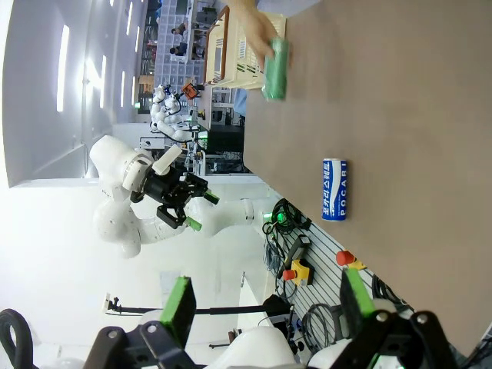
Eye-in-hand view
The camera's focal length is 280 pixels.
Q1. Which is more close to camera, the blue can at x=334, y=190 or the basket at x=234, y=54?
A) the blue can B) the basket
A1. A) the blue can

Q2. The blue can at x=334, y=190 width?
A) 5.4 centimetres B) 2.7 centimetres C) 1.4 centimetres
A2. A) 5.4 centimetres

